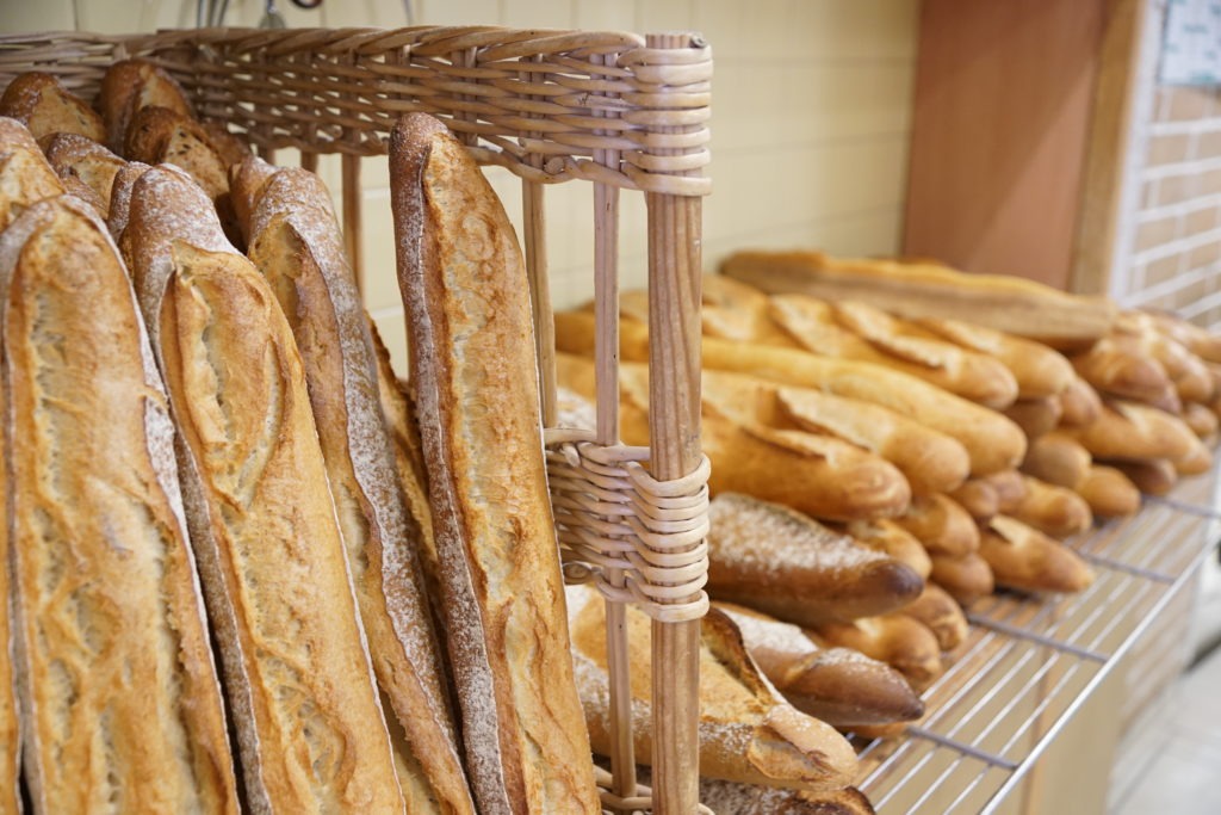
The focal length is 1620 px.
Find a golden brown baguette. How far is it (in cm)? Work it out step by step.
Location: (837, 381)
Opposite edges: (556, 315), (1024, 437)
Span in the image = sqrt((1024 - 556)**2 + (437 - 315)**2) = 484 px
Physical span ~ 41.3 cm
Distance = focal length * physical span / span in the image = 1620 * 41.3 / 484 = 138.2 cm
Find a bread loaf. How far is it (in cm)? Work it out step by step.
Location: (929, 292)
Opposite edges: (724, 263), (1113, 321)
Span in the image = sqrt((1113 - 724)**2 + (321 - 263)**2) = 393 px
Physical span ~ 37.8 cm
Distance = focal length * physical span / span in the image = 1620 * 37.8 / 393 = 155.8 cm
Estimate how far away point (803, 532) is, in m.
1.236
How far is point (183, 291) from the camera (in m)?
0.866
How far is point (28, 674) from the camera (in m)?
0.839
